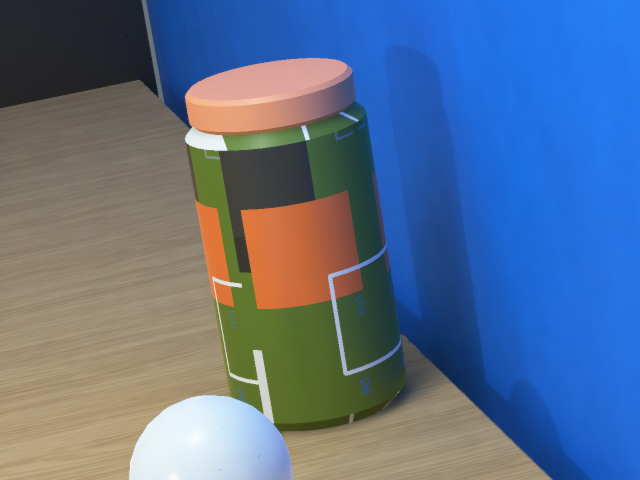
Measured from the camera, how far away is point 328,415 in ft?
3.38

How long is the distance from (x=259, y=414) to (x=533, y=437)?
16.1cm

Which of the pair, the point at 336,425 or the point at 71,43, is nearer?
the point at 336,425

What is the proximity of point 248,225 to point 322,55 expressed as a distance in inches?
10.56

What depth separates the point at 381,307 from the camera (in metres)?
1.04

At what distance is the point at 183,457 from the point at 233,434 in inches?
0.80

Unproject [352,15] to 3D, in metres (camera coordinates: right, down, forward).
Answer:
(0.016, -0.108, 1.179)

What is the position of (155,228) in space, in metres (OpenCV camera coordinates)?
(-0.094, -0.007, 1.388)

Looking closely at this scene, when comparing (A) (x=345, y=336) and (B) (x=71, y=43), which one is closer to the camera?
(A) (x=345, y=336)

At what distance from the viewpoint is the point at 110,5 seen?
177.0cm

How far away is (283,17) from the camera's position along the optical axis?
1336 mm

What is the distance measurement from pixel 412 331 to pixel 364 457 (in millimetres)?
207

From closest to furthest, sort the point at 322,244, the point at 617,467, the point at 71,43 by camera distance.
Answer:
the point at 617,467
the point at 322,244
the point at 71,43

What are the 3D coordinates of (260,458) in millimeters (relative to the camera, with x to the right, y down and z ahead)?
(-22, 80, 897)

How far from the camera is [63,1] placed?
176.1 centimetres

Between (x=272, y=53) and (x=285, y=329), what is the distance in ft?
1.29

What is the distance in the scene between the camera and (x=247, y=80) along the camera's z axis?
103.2 centimetres

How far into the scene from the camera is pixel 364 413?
1039 millimetres

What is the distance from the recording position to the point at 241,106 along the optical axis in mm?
998

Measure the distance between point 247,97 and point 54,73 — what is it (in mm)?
790

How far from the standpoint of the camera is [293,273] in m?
1.01

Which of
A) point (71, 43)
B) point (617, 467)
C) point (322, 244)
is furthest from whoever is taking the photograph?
point (71, 43)
